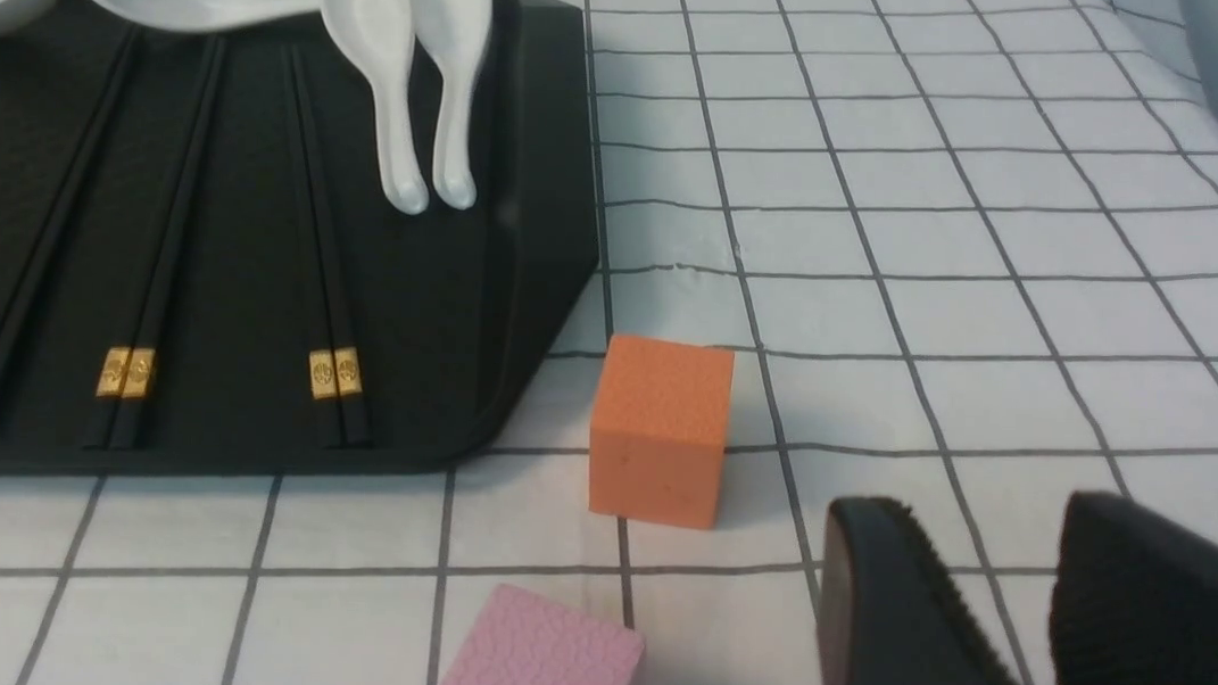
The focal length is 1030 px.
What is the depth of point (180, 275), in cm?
37.4
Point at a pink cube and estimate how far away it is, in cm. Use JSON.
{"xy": [536, 654], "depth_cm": 22.8}
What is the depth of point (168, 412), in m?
0.328
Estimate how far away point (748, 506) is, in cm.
30.7
